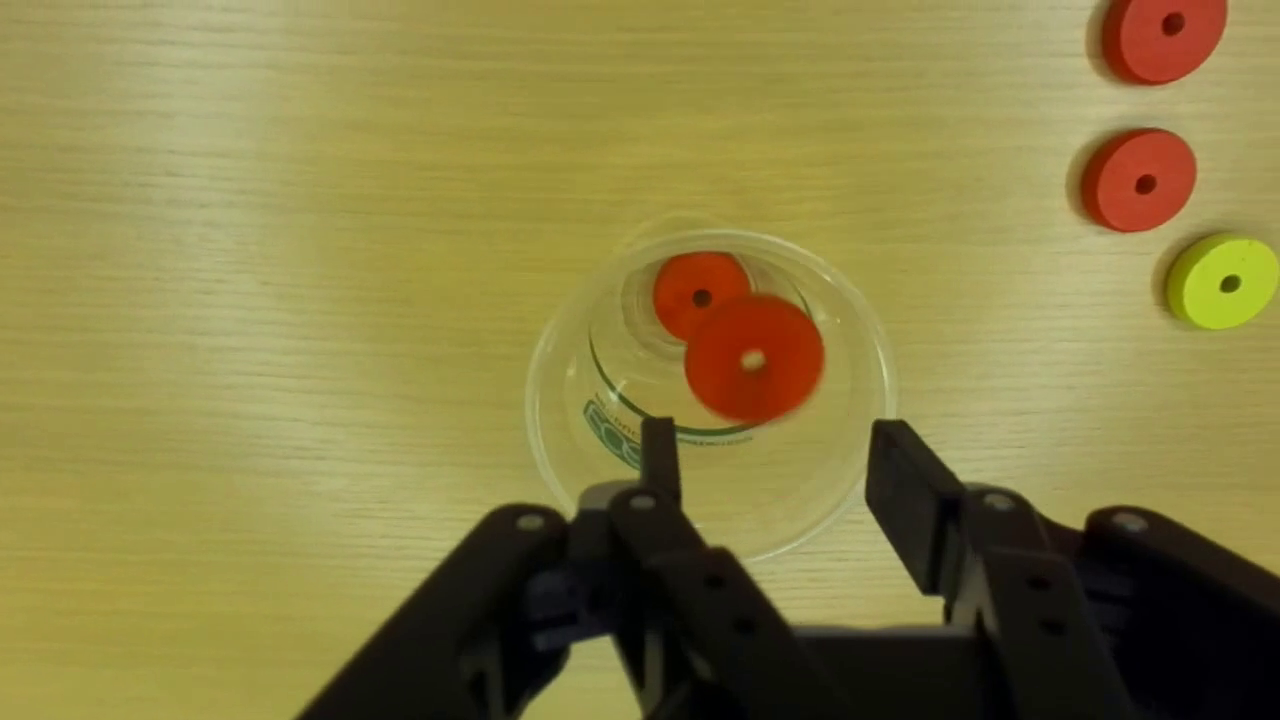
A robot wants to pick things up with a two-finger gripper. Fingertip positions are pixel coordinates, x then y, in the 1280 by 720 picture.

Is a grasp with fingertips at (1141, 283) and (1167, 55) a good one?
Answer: No

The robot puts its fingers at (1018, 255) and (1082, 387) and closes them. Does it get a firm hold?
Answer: No

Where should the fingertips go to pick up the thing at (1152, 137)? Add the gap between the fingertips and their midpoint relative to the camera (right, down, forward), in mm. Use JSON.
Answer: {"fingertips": [[1110, 113], [1154, 241]], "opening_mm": 54, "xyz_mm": [180, -68, 271]}

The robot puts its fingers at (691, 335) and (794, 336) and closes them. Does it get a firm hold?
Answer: No

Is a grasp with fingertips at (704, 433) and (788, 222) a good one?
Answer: Yes

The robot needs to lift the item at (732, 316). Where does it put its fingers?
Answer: [[654, 371], [830, 292]]

